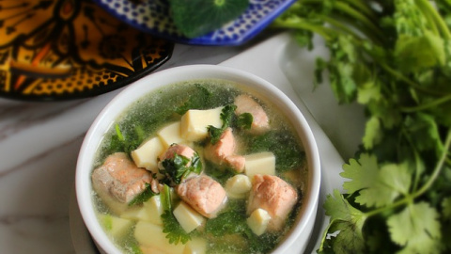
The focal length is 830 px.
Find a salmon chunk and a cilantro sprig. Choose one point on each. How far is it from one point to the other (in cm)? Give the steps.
Salmon chunk: pixel (120, 178), depth ≈ 49.9 cm
Cilantro sprig: pixel (229, 122), depth ≈ 52.5 cm
Offset across the image ≈ 7.4 cm
Depth offset = 52.5 − 49.9 = 2.6 cm
Straight-line distance = √(offset across the image² + depth offset²) = √(7.4² + 2.6²) = 7.8 cm
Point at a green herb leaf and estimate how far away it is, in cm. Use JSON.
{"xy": [376, 181], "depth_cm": 46.6}
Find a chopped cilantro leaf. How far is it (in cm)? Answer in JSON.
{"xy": [174, 229], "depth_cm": 48.6}
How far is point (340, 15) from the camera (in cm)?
61.0
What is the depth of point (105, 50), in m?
0.602
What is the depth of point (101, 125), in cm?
51.4
